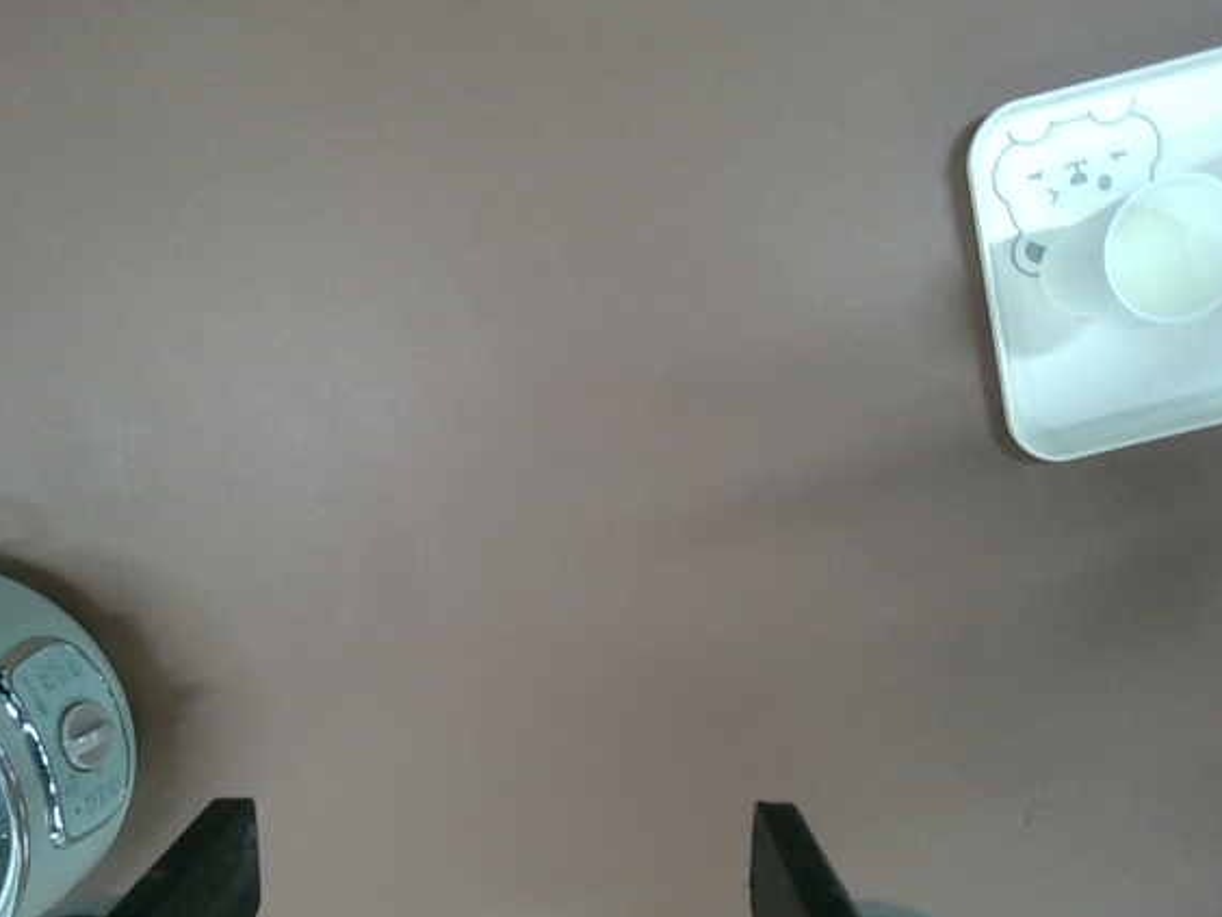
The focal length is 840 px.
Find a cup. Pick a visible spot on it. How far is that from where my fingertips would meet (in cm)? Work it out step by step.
Where the fingertips would meet: at (504, 847), depth ≈ 16.4 cm
Cup: at (1153, 259), depth ≈ 45.2 cm
Forward = object depth - fingertip depth = 45.2 - 16.4 = 28.8 cm
Right of the fingertips ≈ 33.5 cm
Down from the fingertips ≈ -20.9 cm
Total distance = sqrt(forward^2 + right^2 + down^2) = sqrt(28.8^2 + 33.5^2 + (-20.9)^2) = 48.9 cm
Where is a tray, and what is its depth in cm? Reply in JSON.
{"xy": [1093, 389], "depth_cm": 53.5}
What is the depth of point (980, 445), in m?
0.55
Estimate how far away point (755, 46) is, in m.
0.51
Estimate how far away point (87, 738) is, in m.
0.49
